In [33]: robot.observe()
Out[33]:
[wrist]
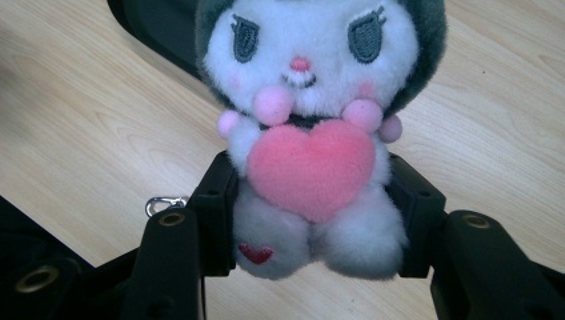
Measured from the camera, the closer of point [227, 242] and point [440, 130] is point [227, 242].
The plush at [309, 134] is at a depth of 6 cm.
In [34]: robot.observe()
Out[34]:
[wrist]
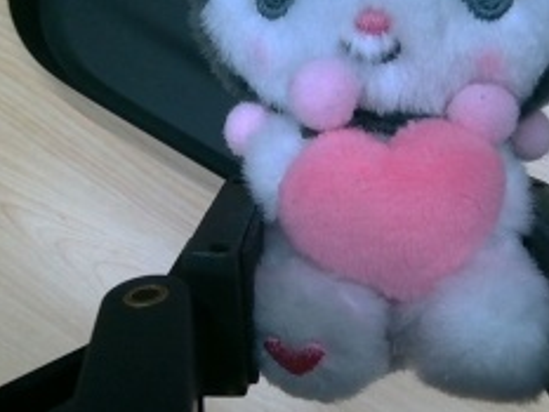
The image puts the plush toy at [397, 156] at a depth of 6 cm.
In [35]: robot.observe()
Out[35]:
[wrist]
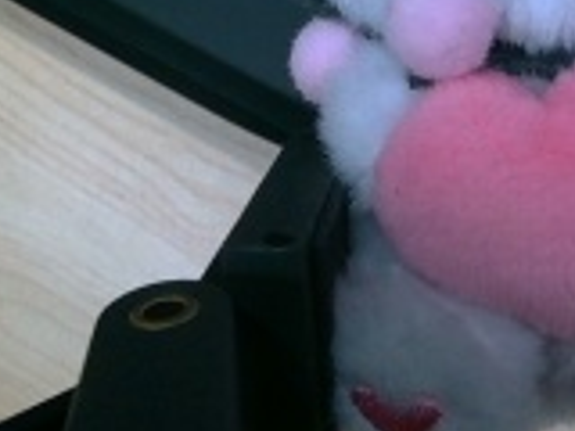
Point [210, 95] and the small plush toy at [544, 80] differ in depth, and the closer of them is the small plush toy at [544, 80].
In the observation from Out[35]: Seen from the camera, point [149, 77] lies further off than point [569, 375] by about 19 cm.
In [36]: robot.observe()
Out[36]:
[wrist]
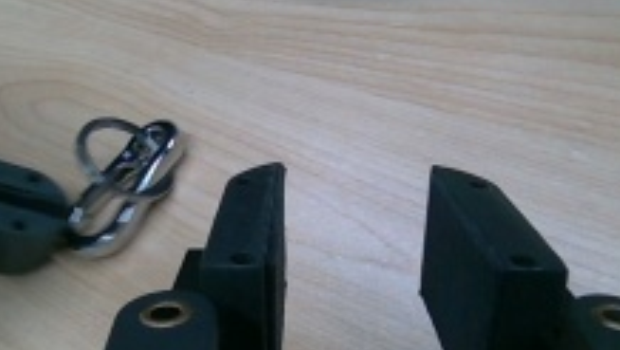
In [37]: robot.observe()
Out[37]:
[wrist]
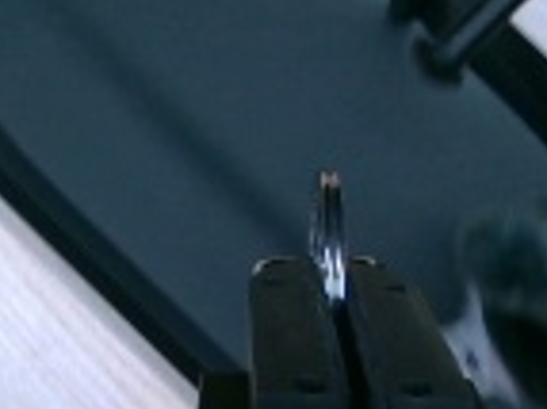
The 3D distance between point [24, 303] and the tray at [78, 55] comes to 9 cm.
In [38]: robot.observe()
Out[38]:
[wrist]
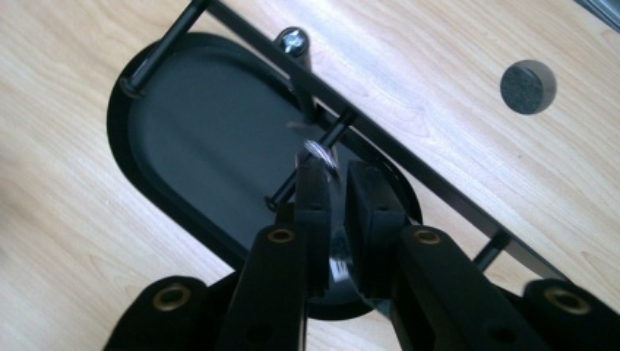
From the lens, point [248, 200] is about 29 cm away.
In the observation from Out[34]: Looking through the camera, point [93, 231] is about 34 cm away.
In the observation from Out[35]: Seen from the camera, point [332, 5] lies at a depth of 7 cm.
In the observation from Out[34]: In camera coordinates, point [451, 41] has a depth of 6 cm.
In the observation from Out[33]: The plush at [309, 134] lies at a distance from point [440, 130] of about 27 cm.
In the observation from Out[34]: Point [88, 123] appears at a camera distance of 35 cm.
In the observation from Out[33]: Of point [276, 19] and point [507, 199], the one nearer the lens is point [276, 19].
